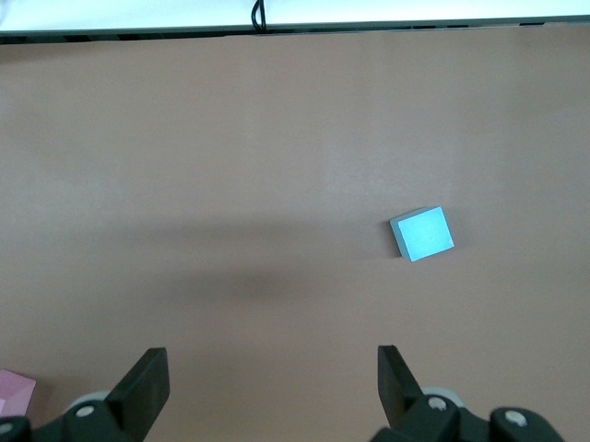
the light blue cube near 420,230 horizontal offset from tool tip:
right 7.2 inches
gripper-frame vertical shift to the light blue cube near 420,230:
up 0.4 inches
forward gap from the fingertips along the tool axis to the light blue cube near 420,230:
12.7 inches
